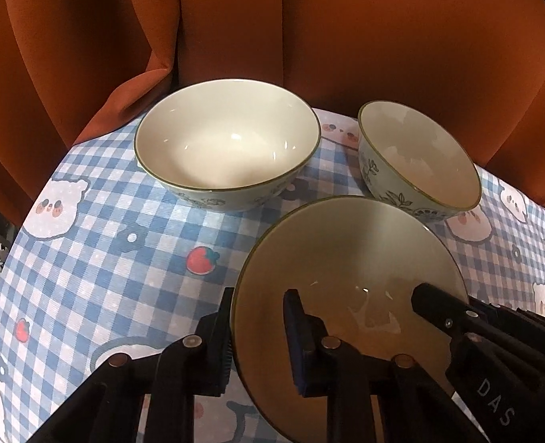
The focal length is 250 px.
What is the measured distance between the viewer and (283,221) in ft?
0.368

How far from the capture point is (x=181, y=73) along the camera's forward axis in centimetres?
25.2

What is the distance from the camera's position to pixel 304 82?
25.9cm

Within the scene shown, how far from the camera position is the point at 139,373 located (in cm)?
6.0

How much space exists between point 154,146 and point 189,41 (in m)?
0.153

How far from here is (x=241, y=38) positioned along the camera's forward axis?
0.203 metres

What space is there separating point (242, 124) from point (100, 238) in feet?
0.510

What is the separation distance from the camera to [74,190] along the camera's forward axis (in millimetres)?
194

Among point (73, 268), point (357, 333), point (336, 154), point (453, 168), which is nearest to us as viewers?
point (357, 333)

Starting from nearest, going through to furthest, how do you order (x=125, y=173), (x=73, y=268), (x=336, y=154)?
1. (x=73, y=268)
2. (x=125, y=173)
3. (x=336, y=154)

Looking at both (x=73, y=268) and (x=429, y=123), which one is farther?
(x=429, y=123)

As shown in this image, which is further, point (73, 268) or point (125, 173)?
point (125, 173)

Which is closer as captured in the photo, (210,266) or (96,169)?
(210,266)

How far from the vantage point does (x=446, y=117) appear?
9.59 inches

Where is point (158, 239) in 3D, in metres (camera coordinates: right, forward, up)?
(-0.089, 0.178, -0.014)

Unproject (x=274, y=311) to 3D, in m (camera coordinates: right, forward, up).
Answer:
(0.001, 0.113, -0.043)

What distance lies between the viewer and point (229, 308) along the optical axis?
9.3 centimetres

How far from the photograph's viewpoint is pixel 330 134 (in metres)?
0.261

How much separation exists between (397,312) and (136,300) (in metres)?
0.176

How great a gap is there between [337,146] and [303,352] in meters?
0.228

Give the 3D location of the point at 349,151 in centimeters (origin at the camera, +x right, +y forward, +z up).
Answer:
(8.3, 25.0, 7.5)

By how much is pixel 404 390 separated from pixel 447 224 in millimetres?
230

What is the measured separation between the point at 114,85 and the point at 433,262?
1.420 feet
